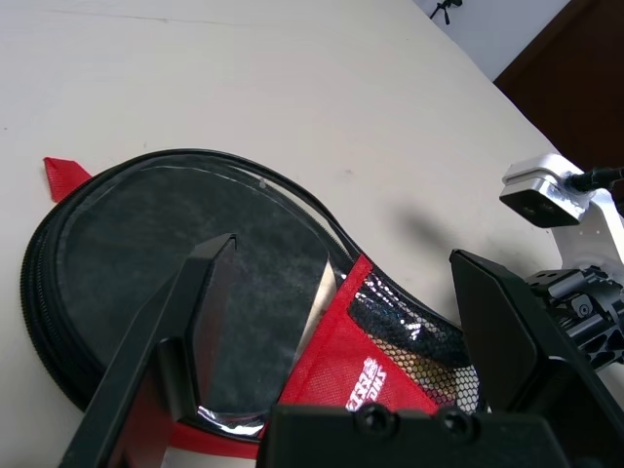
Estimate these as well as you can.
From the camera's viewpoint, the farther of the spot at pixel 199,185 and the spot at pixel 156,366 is the spot at pixel 199,185.
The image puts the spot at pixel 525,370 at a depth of 83 mm.
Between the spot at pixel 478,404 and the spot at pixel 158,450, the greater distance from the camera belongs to the spot at pixel 478,404.
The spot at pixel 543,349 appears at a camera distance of 79 mm.
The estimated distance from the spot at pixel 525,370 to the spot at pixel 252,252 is 186 mm.
